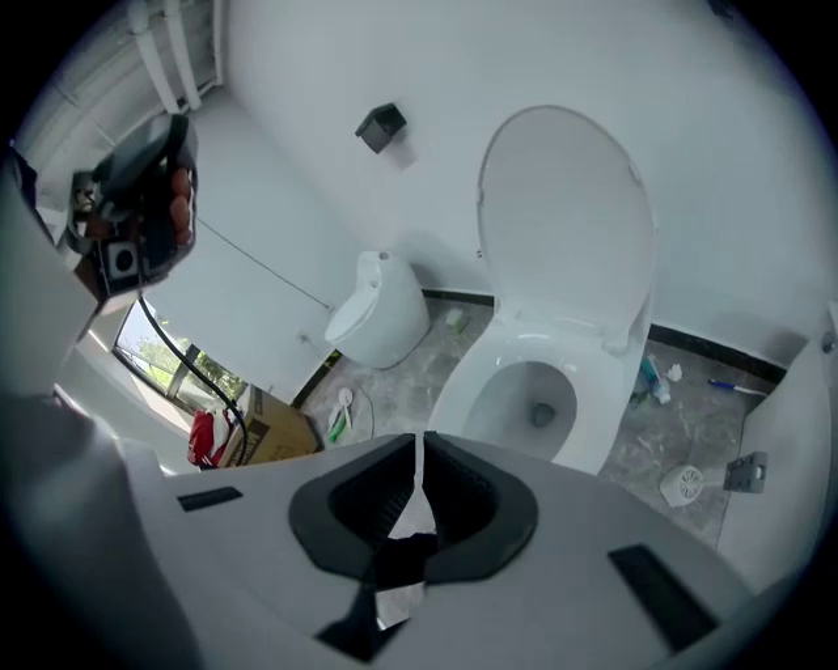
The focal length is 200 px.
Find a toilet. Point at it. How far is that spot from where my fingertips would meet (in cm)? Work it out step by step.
Where the fingertips would meet: pixel (407, 428), depth ≈ 10.7 cm
Toilet: pixel (382, 319), depth ≈ 102.8 cm
Ahead = object depth - fingertip depth = 102.8 - 10.7 = 92.1 cm
Right of the fingertips ≈ -18.6 cm
Down from the fingertips ≈ -13.4 cm
Straight-line distance = √(ahead² + right² + down²) = √(92.1² + (-18.6)² + (-13.4)²) = 94.9 cm
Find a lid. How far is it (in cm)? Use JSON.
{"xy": [566, 220], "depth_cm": 27.9}
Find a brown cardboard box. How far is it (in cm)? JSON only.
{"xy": [280, 433], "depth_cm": 89.4}
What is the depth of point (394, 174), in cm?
77.3
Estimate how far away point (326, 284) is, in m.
1.520
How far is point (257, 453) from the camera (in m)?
0.793
